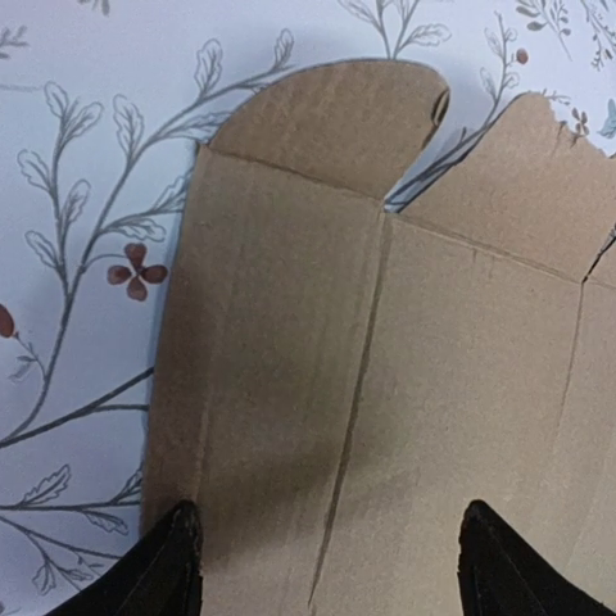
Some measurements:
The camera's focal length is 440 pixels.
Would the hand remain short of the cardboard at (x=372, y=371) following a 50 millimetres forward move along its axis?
No.
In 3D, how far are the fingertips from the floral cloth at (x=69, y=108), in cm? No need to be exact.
11 centimetres.
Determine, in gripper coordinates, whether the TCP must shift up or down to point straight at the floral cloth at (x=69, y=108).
Go up.
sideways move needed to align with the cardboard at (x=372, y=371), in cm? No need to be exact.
Right by 1 centimetre.
